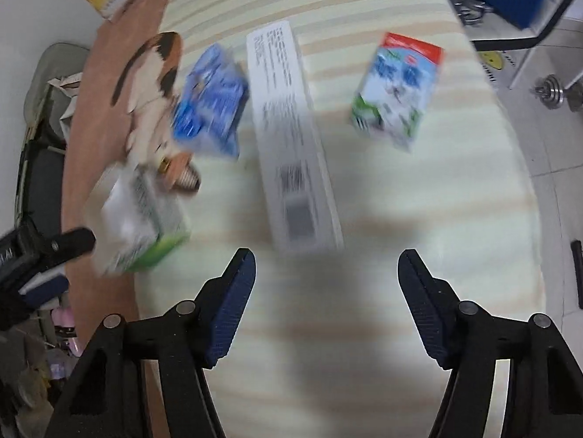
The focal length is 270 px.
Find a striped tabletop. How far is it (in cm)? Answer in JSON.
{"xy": [372, 325], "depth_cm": 19.9}
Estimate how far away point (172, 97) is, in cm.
29.2
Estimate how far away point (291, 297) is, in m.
0.218
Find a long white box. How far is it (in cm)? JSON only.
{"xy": [291, 145], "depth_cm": 20.7}
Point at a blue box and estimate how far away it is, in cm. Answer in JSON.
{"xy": [212, 105], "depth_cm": 20.1}
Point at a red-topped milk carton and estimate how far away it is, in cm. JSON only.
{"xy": [394, 92], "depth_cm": 19.6}
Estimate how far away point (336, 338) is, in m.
0.204
